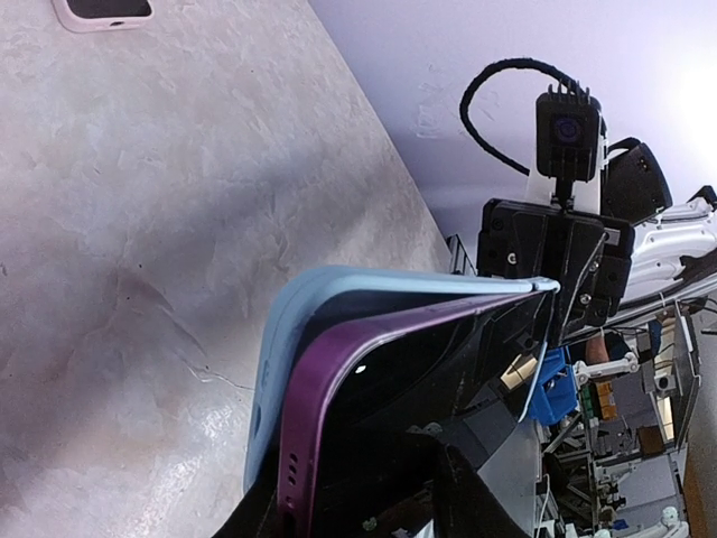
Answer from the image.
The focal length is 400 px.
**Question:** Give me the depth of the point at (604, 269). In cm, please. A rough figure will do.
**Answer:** Approximately 21 cm.

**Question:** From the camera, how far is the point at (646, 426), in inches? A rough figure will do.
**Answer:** Approximately 115 in.

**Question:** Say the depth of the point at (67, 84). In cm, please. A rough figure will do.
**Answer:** Approximately 16 cm.

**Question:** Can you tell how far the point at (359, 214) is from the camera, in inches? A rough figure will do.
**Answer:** Approximately 16 in.

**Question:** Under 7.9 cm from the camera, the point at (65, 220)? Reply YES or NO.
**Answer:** NO.

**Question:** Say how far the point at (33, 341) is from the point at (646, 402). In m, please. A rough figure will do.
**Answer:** Approximately 4.49 m.

